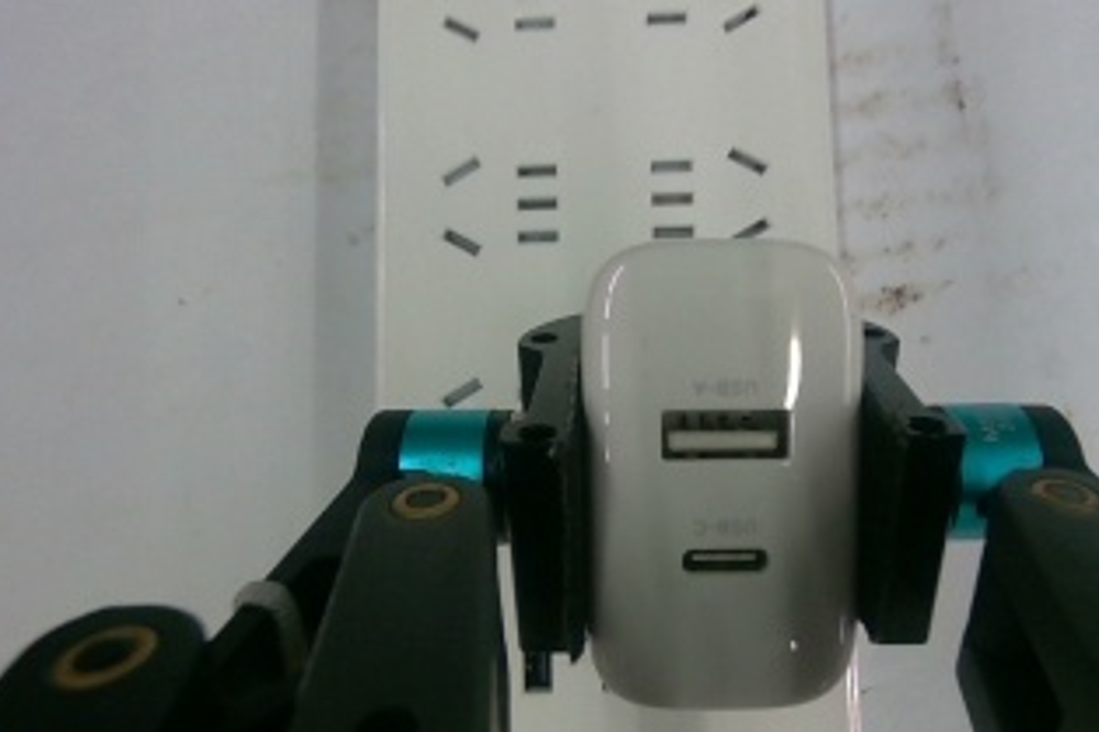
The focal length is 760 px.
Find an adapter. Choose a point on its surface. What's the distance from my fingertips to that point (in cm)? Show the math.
Where the fingertips would meet: pixel (699, 463), depth ≈ 11.2 cm
Adapter: pixel (719, 320), depth ≈ 9.2 cm
Ahead = object depth - fingertip depth = 9.2 - 11.2 = -2.0 cm
Right of the fingertips ≈ 0.1 cm
Down from the fingertips ≈ -1.8 cm
Straight-line distance = √(ahead² + right² + down²) = √((-2.0)² + 0.1² + (-1.8)²) = 2.7 cm
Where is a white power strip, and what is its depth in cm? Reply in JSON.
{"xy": [600, 127], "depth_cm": 14.3}
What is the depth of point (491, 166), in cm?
14.3
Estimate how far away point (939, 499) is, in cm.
8.4
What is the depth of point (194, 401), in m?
0.17
